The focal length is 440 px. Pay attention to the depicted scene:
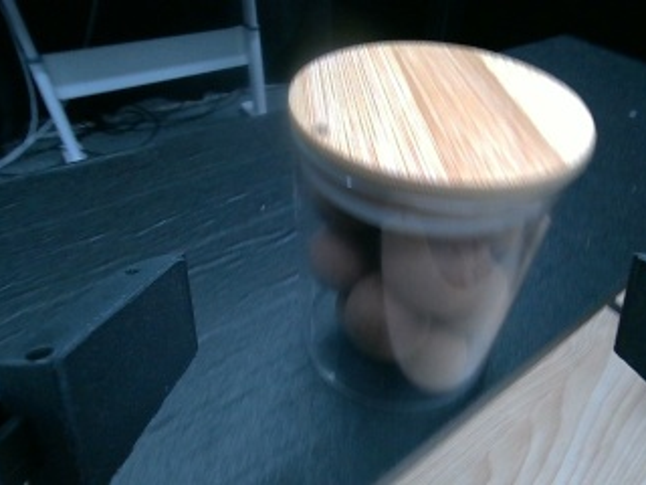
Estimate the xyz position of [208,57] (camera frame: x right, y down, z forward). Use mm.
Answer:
(-419, -687, 1664)

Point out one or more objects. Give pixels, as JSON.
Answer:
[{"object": "round wooden lid", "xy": [441, 118]}]

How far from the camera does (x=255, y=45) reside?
165.1 cm

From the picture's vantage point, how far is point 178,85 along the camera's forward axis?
195.3cm

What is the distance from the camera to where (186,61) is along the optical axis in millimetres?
1637

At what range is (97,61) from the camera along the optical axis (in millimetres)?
1555

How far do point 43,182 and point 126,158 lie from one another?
5.2 cm

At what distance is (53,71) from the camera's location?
4.939ft

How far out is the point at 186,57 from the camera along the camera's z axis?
1.641 meters

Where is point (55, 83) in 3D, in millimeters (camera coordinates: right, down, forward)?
(-867, -517, 1497)

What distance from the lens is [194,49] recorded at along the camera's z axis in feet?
5.436

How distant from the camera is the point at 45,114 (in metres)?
1.694
